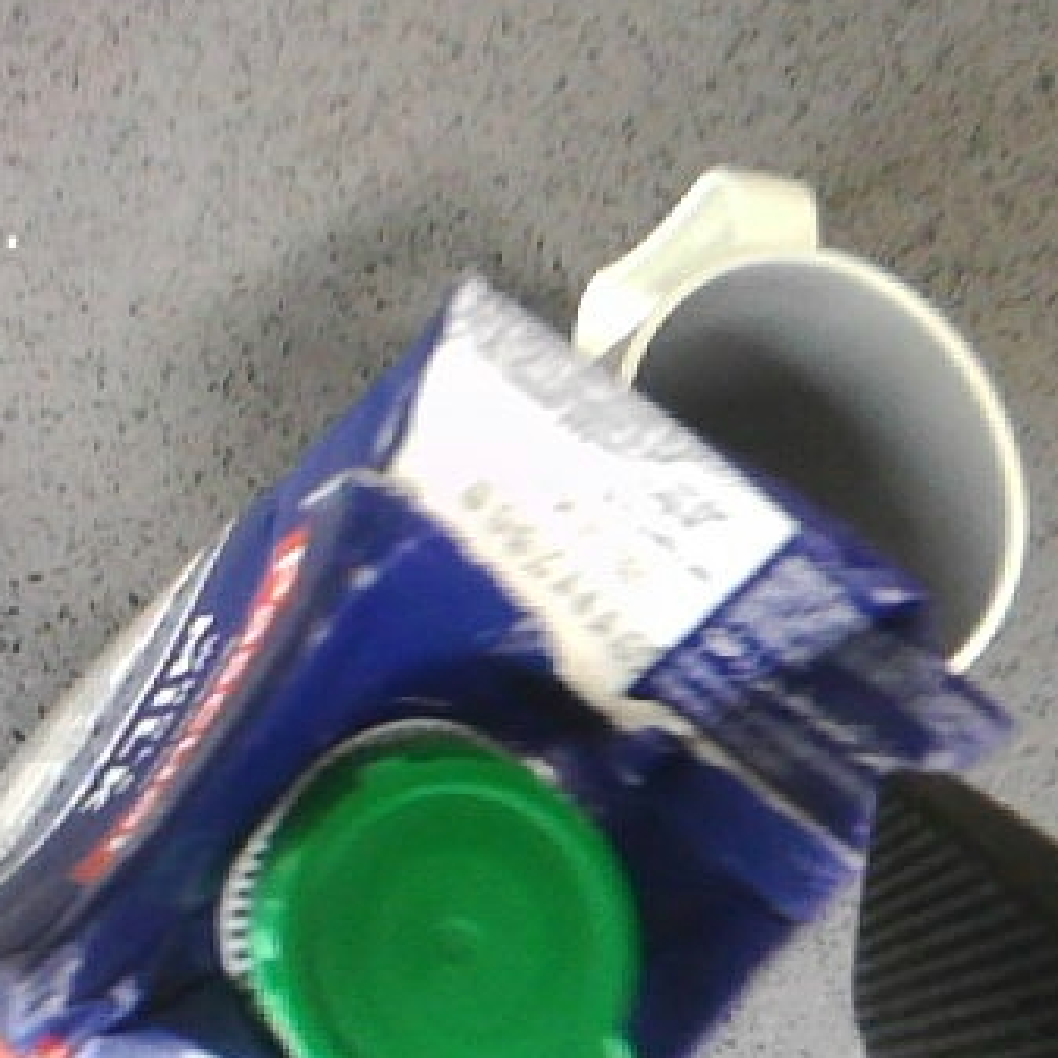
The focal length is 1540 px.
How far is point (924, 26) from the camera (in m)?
0.418
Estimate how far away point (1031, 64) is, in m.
0.427
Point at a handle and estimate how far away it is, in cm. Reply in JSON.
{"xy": [736, 215], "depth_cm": 28.0}
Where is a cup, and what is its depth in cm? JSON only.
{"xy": [773, 340], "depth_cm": 29.3}
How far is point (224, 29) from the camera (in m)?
0.354
